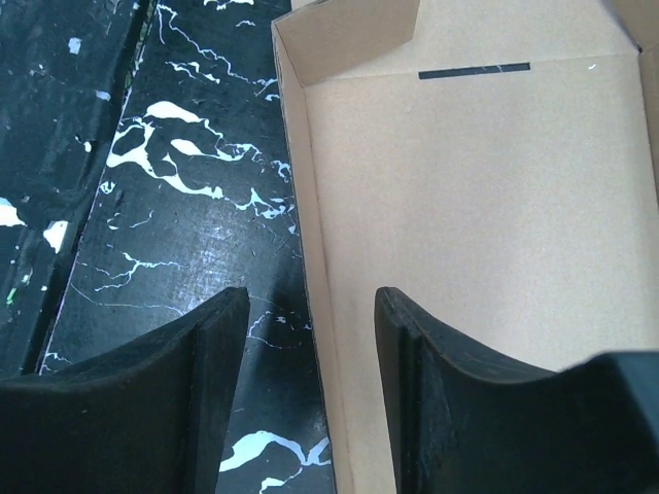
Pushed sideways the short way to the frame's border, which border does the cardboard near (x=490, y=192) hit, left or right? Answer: right
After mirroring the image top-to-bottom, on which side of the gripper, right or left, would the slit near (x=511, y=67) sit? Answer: right
